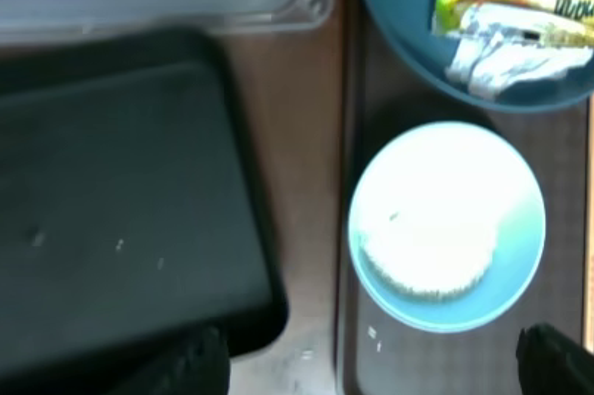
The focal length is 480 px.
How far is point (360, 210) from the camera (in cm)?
28.7
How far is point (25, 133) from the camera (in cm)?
27.6
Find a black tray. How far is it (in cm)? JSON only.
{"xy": [429, 385], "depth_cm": 32.0}
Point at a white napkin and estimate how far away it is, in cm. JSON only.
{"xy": [494, 64], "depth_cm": 31.0}
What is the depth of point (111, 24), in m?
0.284
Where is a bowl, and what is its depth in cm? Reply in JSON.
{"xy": [448, 165], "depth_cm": 30.6}
